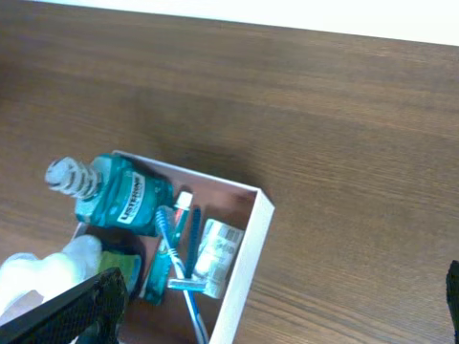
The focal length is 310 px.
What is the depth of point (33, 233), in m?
0.459
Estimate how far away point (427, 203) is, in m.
0.386
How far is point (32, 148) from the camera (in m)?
0.511
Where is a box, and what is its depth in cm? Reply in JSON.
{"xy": [233, 202], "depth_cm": 42.3}
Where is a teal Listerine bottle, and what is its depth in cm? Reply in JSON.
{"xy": [119, 194], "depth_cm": 32.4}
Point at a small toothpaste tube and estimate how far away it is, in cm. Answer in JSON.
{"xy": [223, 237], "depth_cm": 37.8}
